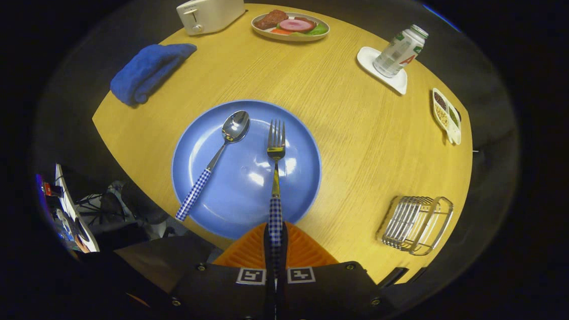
Now find how far the spoon near 217,158 is from the white coaster near 367,61.
Answer:
0.403m
The spoon near 217,158: more than 0.13m from the lens or not?
Answer:
yep
distance from camera to the round wooden table near 354,138?
Answer:
0.256m
